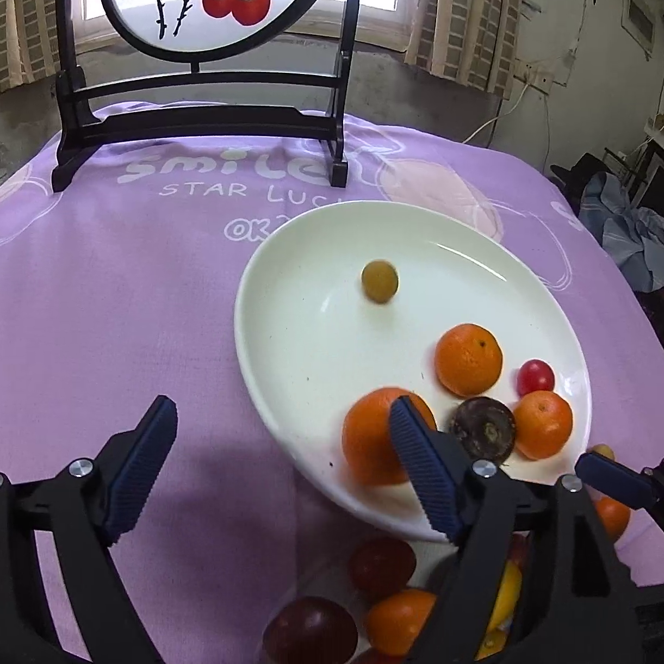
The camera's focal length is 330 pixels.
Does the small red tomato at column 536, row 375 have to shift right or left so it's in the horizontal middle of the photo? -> left
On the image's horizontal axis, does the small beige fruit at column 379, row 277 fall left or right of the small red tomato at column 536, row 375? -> left
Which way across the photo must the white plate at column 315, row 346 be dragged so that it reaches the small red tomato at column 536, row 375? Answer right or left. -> right
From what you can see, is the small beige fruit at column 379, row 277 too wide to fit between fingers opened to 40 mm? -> no
